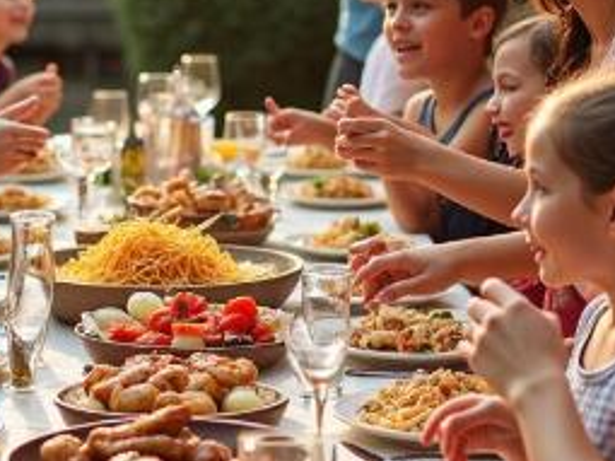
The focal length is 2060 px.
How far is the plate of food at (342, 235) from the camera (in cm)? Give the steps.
Edge pixels: (285, 244), (398, 233)
Actual span ≈ 24.0 cm
Span in the image = √((398 − 285)² + (244 − 233)²) = 114 px
Depth = focal length × actual span ÷ span in the image = 2060 × 24.0 ÷ 114 = 433.7 cm
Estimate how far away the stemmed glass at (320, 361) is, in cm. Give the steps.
Edge pixels: (346, 269), (313, 431)
Actual span ≈ 21.4 cm
Span in the image = √((346 − 313)² + (431 − 269)²) = 165 px
Depth = focal length × actual span ÷ span in the image = 2060 × 21.4 ÷ 165 = 267.2 cm
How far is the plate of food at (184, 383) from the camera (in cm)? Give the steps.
Edge pixels: (55, 400), (286, 402)
Actual span ≈ 30.5 cm
Span in the image = √((286 − 55)² + (402 − 400)²) = 231 px
Depth = focal length × actual span ÷ span in the image = 2060 × 30.5 ÷ 231 = 272.0 cm
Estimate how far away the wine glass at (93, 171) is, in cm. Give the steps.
Edge pixels: (83, 116), (89, 223)
Actual span ≈ 24.3 cm
Span in the image = √((89 − 83)² + (223 − 116)²) = 107 px
Depth = focal length × actual span ÷ span in the image = 2060 × 24.3 ÷ 107 = 467.8 cm
